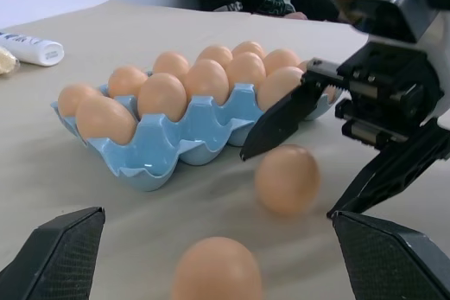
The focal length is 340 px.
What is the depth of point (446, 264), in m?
0.067
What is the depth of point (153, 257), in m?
0.177
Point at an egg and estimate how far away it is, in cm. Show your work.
Position in the image: (216, 293)
Edge pixels: (172, 292), (262, 292)
Size in pixels = 262 - 172 = 90 px
True size ≈ 3.8 cm
Depth = focal length × true size / size in pixels = 340 × 3.8 / 90 = 14.4 cm
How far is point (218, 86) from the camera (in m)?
0.259
